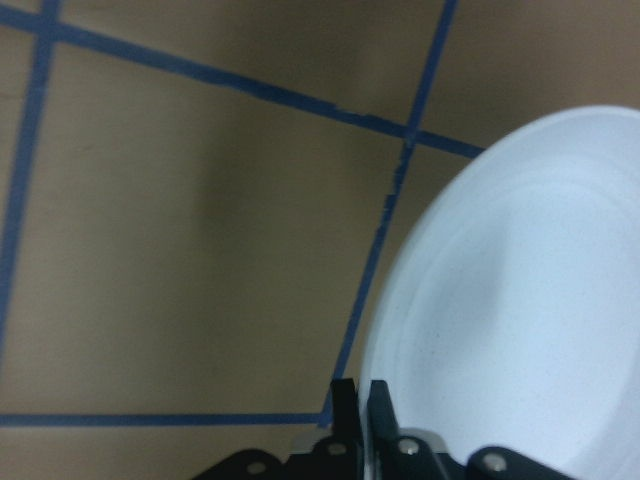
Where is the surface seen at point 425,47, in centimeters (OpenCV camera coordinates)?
(6.9, -13.7, 33.4)

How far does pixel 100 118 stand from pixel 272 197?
0.12 m

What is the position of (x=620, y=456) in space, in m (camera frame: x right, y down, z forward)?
(0.133, 0.099, 0.212)

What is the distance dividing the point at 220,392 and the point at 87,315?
0.12 m

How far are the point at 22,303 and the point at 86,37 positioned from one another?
0.560ft

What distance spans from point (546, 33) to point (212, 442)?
424 mm

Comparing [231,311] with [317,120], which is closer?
[317,120]

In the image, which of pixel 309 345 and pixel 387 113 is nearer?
pixel 387 113

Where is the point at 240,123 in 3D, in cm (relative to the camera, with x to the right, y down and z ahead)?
(-5.8, -7.6, 30.7)

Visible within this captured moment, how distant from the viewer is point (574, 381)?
210mm

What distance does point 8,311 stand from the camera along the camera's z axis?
0.30 metres

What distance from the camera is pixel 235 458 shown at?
11.3 cm

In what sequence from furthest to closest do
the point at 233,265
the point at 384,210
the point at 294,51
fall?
1. the point at 384,210
2. the point at 233,265
3. the point at 294,51

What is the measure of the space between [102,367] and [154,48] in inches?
8.63

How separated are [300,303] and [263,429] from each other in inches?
4.71

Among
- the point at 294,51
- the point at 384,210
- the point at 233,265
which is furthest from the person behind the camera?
the point at 384,210

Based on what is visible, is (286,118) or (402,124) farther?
(402,124)

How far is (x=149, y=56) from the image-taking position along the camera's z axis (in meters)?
0.28

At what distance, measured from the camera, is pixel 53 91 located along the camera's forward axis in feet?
0.88

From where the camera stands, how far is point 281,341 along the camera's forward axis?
14.83 inches

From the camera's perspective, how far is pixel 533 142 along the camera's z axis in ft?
0.59

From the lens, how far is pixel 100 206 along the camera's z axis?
29.6 cm

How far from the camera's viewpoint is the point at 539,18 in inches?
14.09
